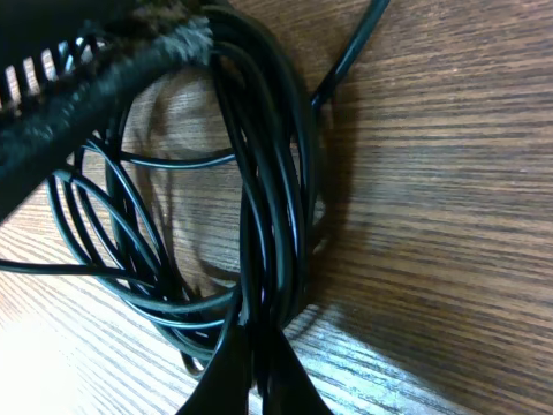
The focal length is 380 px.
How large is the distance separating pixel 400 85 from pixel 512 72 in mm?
21

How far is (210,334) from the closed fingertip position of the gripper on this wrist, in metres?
0.037

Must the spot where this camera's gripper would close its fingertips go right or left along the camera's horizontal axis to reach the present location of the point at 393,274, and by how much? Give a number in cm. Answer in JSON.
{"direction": "right", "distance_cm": 3.3}

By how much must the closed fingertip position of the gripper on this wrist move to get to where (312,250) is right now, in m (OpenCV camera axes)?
(0.015, -0.023, 0.010)

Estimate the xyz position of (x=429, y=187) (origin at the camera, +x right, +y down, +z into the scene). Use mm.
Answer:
(34, -4, 84)

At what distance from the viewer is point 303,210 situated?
9.6cm

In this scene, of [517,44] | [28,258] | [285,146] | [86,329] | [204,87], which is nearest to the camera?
[517,44]

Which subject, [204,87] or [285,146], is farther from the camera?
[204,87]

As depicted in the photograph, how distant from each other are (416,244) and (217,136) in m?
0.071

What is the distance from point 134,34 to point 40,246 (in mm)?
199

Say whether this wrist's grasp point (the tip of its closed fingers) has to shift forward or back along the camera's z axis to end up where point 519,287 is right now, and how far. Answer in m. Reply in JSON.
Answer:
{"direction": "back", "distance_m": 0.019}

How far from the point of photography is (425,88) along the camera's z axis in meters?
0.082

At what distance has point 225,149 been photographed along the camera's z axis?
12.1 centimetres

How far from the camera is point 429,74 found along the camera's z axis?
0.081 metres

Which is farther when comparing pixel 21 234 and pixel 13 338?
pixel 13 338

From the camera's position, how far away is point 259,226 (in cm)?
9.8

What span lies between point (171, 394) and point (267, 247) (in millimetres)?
103

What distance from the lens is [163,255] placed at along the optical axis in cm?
14.4

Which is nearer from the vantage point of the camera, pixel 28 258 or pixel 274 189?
pixel 274 189

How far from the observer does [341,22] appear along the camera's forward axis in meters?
0.092

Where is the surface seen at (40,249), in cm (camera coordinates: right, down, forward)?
(-15.3, 2.7, 23.4)

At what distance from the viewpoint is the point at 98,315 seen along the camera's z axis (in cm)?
19.3

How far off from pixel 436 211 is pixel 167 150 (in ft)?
0.320

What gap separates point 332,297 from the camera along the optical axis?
10.3cm

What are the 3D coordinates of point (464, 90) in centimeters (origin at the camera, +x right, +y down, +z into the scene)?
(3.8, -2.4, 7.8)

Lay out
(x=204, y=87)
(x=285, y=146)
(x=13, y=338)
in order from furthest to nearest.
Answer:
1. (x=13, y=338)
2. (x=204, y=87)
3. (x=285, y=146)

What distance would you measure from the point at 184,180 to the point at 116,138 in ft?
0.122
